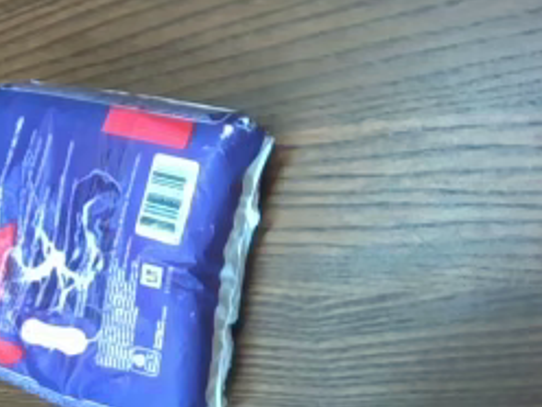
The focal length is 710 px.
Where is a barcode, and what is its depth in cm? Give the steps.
Location: (171, 180)
Edges: (157, 238), (177, 158)
Apparent size = √((177 - 157)² + (238 - 158)²) = 82 px
True size ≈ 3.2 cm
Distance from the camera = focal length · true size / apparent size = 710 · 3.2 / 82 = 27.7 cm
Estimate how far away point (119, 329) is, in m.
0.281
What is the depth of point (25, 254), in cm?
29.8
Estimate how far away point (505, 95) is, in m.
0.282
